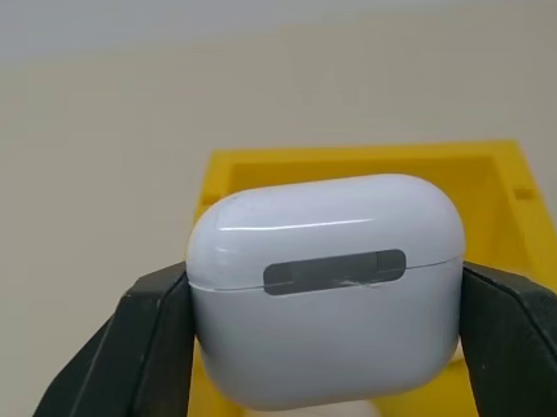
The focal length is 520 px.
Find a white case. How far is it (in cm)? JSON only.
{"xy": [324, 286], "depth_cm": 8.7}
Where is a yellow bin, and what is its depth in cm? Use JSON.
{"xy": [504, 188], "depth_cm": 16.8}
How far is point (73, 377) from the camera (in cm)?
6.6
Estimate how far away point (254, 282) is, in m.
0.09
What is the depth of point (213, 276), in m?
0.09
